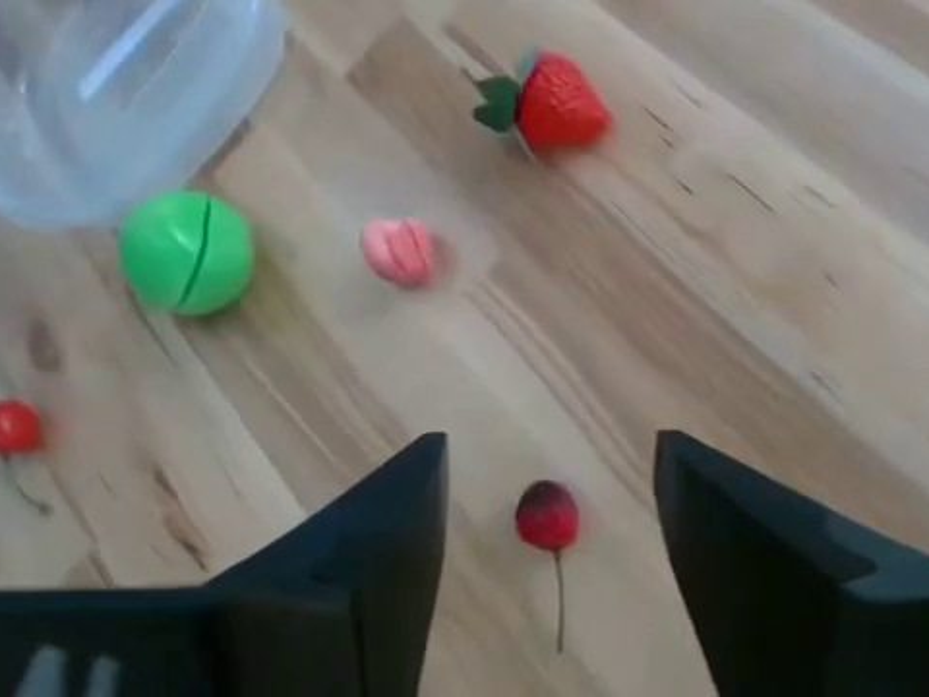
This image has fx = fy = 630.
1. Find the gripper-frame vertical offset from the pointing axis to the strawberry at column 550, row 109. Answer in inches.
2.3 in up
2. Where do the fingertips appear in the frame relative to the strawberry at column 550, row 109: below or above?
below
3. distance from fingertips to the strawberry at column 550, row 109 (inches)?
6.0 in
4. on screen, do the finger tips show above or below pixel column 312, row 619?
above
